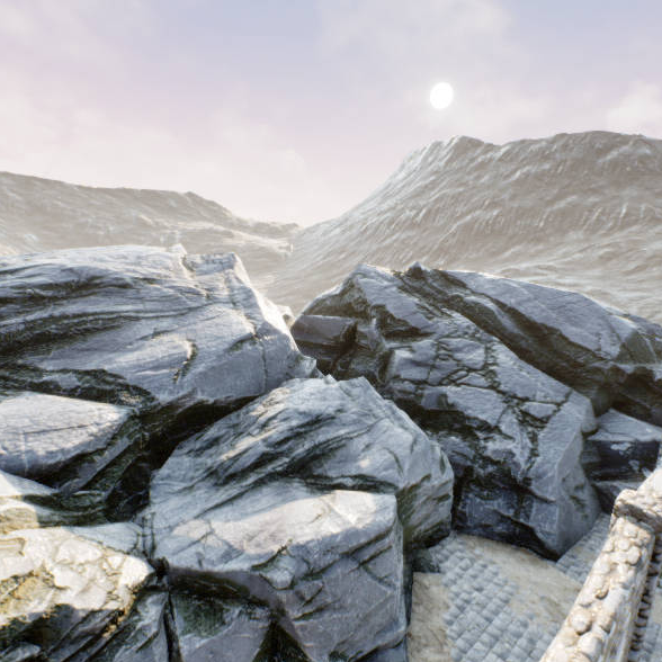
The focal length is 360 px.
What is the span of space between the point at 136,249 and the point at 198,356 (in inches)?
346

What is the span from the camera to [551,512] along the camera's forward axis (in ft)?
30.3

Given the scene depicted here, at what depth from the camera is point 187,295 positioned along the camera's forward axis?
13.4m

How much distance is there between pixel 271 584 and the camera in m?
5.88

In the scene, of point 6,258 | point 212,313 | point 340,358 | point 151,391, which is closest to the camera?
point 151,391

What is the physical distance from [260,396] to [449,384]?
20.0ft

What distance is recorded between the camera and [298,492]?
7.81 metres

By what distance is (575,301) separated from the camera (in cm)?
1504

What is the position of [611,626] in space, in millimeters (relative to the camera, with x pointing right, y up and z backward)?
(3371, -3545, -4302)

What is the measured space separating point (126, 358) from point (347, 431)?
6.49 meters

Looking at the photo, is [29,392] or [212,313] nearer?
[29,392]

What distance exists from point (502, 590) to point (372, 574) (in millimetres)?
3888

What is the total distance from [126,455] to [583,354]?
14772 mm

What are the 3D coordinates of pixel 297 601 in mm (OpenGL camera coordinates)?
(-532, -4377, -5922)

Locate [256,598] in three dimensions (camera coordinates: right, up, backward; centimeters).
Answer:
(-122, -437, -601)

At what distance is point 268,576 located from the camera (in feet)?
19.3

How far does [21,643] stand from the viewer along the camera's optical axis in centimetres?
485

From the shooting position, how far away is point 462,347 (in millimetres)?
13175

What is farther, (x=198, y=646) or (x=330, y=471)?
(x=330, y=471)

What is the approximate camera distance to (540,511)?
9.34 m

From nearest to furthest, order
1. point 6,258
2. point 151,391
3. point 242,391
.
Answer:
point 151,391 → point 242,391 → point 6,258

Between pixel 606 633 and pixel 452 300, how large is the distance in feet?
41.7

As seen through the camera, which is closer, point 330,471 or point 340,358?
point 330,471
